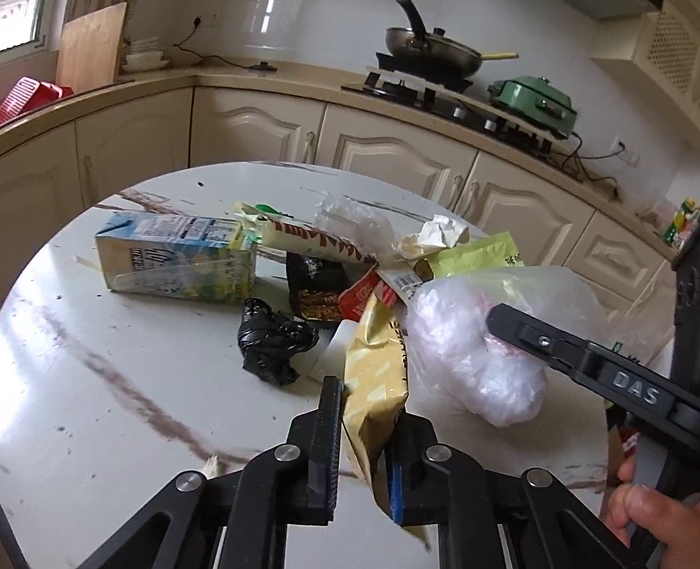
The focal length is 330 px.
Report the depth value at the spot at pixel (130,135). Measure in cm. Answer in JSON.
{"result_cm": 55.0}
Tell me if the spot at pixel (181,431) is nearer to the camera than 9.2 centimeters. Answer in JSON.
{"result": false}
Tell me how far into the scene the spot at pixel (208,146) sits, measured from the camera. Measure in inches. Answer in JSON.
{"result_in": 33.0}
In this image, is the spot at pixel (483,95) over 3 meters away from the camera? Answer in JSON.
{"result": false}
